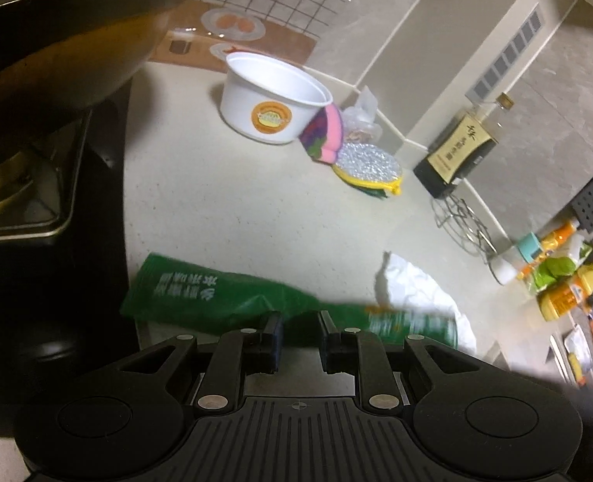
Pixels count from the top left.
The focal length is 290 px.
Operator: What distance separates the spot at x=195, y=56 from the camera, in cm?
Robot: It's roughly 39.4 centimetres from the lens.
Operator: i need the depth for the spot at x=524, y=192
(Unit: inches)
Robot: The depth is 18.7 inches.
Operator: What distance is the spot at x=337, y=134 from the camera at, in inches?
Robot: Estimated at 14.3 inches.
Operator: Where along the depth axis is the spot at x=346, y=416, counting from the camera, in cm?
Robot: I'd say 5.5 centimetres.
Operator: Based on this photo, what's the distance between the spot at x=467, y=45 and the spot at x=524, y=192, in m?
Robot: Roughly 0.327 metres.
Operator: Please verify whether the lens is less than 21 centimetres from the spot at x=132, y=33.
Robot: Yep.
